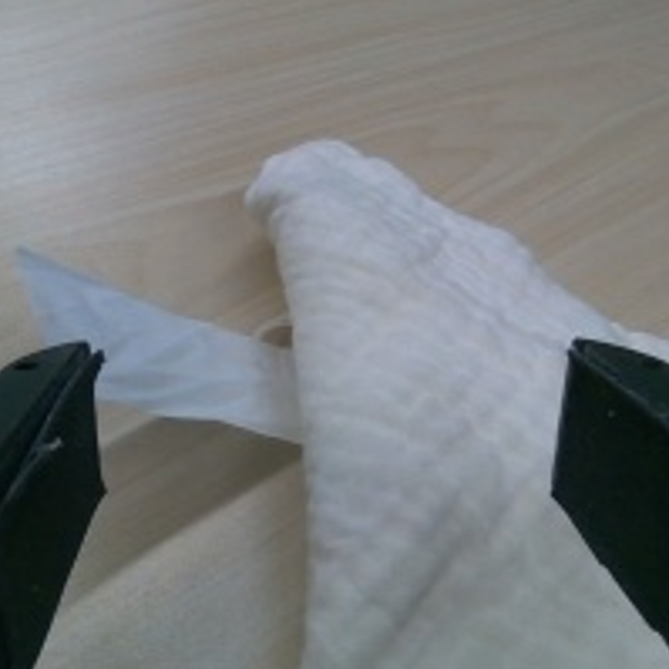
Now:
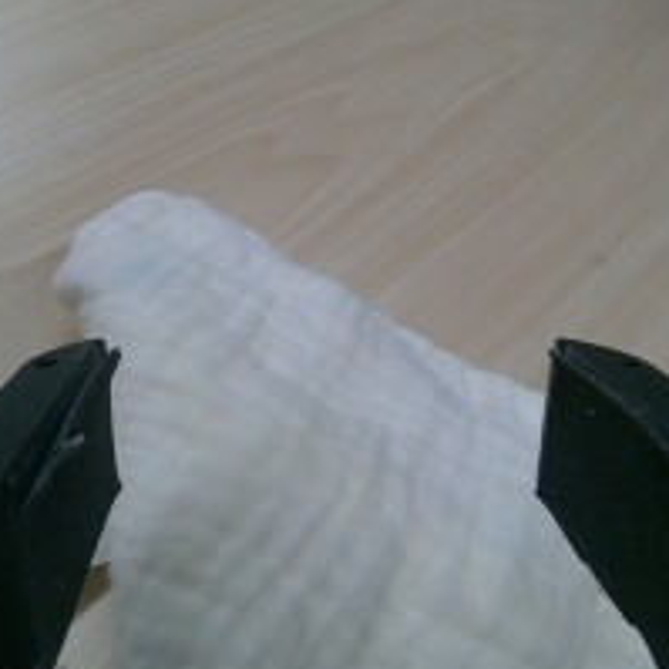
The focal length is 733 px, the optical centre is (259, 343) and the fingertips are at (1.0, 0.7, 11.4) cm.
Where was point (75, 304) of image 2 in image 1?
[265, 215]
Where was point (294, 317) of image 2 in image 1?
[466, 251]
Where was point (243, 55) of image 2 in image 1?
[404, 62]
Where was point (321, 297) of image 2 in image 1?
[491, 241]
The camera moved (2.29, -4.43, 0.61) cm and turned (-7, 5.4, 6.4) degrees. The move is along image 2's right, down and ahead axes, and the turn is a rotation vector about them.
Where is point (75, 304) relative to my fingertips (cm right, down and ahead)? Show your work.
In image 1: (265, 215)
Lens distortion: small
With the camera's turn undone = (265, 215) rotated by (7, -5.4, -6.4) degrees = (175, 124)
Disparity in y = 124 - 304 = -180 px
Pixels from centre = 124 - 343 = -219 px
Depth = (focal length · move down - pixels from centre · move ahead) / disparity = (733 · (-4.43) - (-219) · 0.61) / (-180) = (-3247.19 - (-133.59)) / (-180) = -3113.6 / (-180) = 17.3 cm
Right of the camera = (x - centre x) · depth / focal length = (75 - 259) · 17.3 / 733 = -4.3 cm
Down from the camera = (y - centre y) · depth / focal length = (304 - 343) · 17.3 / 733 = -0.9 cm
Offset = (right, down, depth) - fingertips = (-4.3, -0.9, 17.3) - (1.0, 0.7, 11.4) = (-5.3, -1.6, 5.9) cm
Is that point where the fingertips would close? no
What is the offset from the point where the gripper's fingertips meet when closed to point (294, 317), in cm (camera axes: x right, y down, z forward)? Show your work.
In image 1: (466, 251)
Lens distortion: small
With the camera's turn undone = (466, 251) rotated by (7, -5.4, -6.4) degrees = (381, 142)
Disparity in y = 142 - 317 = -175 px
Pixels from centre = 142 - 343 = -201 px
Depth = (focal length · move down - pixels from centre · move ahead) / disparity = (733 · (-4.43) - (-201) · 0.61) / (-175) = (-3247.19 - (-122.61)) / (-175) = -3124.58 / (-175) = 17.9 cm
Right of the camera = (x - centre x) · depth / focal length = (294 - 259) · 17.9 / 733 = 0.9 cm
Down from the camera = (y - centre y) · depth / focal length = (317 - 343) · 17.9 / 733 = -0.6 cm
Offset = (right, down, depth) - fingertips = (0.9, -0.6, 17.9) - (1.0, 0.7, 11.4) = (-0.1, -1.3, 6.5) cm
Is that point where the fingertips would close? no
